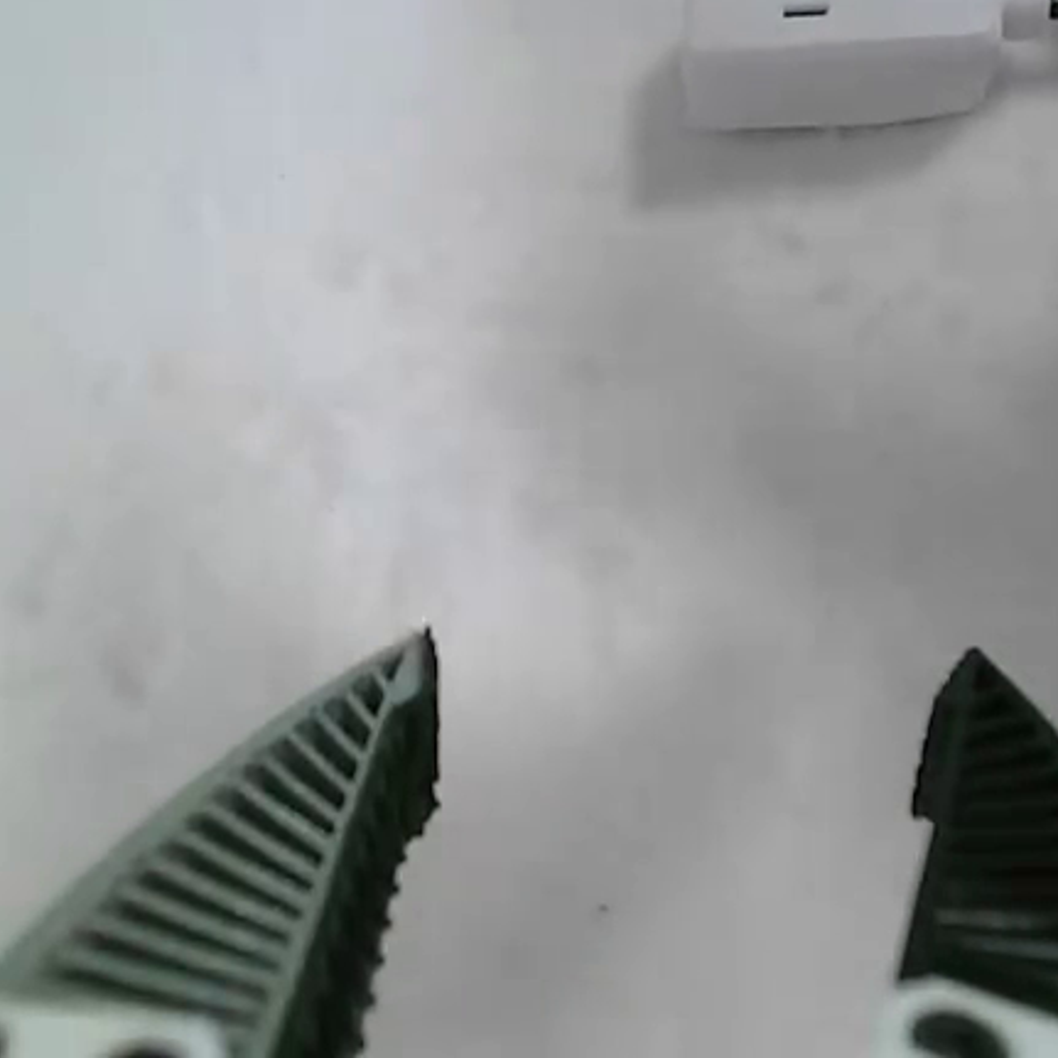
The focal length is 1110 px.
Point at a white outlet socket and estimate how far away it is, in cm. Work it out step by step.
Location: (845, 15)
Edge pixels: (686, 24), (1005, 11)
Apparent size = √((1005 - 686)² + (24 - 11)²) = 319 px
Actual size ≈ 4.8 cm
Distance = focal length × actual size / apparent size = 1110 × 4.8 / 319 = 16.7 cm
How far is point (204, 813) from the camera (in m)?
0.093
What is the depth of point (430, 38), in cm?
22.8
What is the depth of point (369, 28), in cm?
23.4
